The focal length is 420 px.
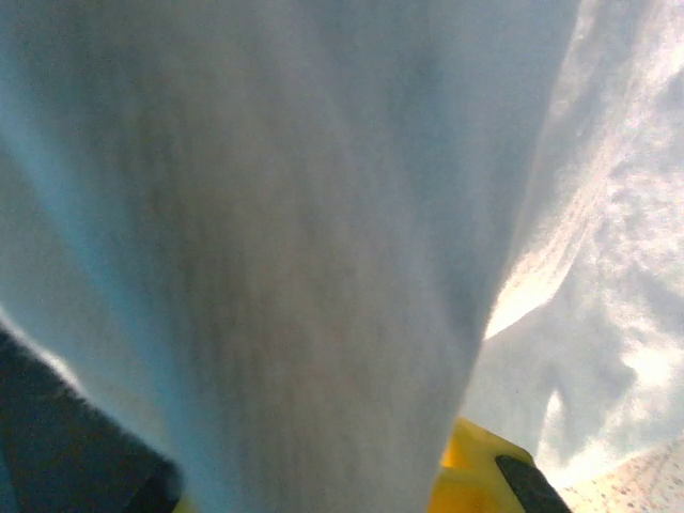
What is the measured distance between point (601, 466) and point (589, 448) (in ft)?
0.042

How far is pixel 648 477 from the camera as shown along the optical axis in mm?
242

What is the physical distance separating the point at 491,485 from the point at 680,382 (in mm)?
239

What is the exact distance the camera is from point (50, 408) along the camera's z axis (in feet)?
0.934

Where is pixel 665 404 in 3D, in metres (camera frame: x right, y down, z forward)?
(0.181, 0.083, 0.230)

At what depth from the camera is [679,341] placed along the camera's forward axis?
0.714ft

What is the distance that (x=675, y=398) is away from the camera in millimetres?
227

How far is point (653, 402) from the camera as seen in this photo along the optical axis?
233 mm

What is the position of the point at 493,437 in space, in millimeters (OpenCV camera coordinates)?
(25, 30, 68)

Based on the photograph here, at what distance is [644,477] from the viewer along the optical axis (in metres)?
0.242

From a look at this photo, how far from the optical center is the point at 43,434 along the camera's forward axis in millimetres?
280

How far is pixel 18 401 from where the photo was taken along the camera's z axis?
0.269 meters

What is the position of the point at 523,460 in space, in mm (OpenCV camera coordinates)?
(27, 31, 62)

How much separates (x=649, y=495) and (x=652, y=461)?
23mm

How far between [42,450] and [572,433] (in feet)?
1.141

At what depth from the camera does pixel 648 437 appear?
0.238 metres
